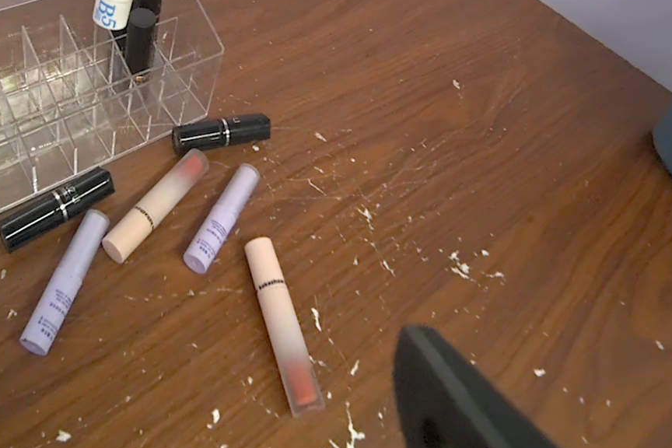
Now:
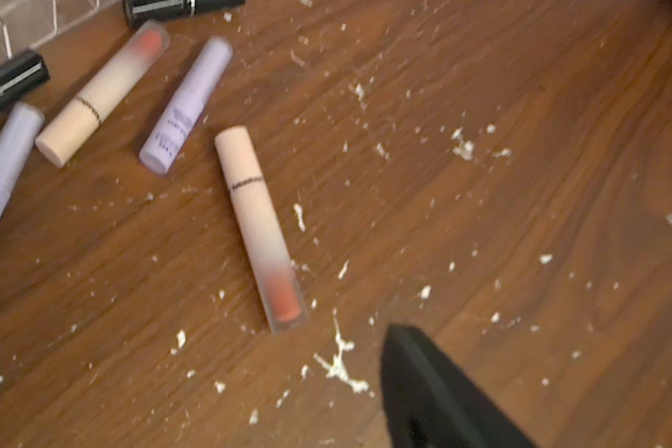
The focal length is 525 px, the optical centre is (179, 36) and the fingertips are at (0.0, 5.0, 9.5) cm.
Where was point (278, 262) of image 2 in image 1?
[298, 353]
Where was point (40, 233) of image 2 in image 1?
[102, 317]
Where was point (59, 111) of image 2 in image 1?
[121, 217]
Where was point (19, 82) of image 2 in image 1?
[91, 192]
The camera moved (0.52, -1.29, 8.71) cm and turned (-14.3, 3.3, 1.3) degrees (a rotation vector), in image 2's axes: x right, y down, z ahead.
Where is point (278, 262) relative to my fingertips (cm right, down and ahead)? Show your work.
Match in image 1: (298, 353)
Lens distortion: small, but non-square pixels can throw off triangulation
Depth by eye ~ 25.1 cm
Right of the camera ~ 4.7 cm
Down from the camera ~ 10.0 cm
From the fingertips = (right, down, depth) - fingertips = (4.7, 10.0, 25.1) - (0.0, 5.0, 9.5) = (4.7, 5.0, 15.6) cm
Between the fingers? no
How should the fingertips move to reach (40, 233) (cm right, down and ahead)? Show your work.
Match in image 1: (102, 317)
Lens distortion: small, but non-square pixels can throw off triangulation
Depth by eye ~ 25.3 cm
Right of the camera ~ -6.7 cm
Down from the camera ~ 8.8 cm
From the fingertips = (right, down, depth) - fingertips = (-6.7, 8.8, 25.3) - (0.0, 5.0, 9.5) = (-6.7, 3.8, 15.8) cm
Between the fingers? no
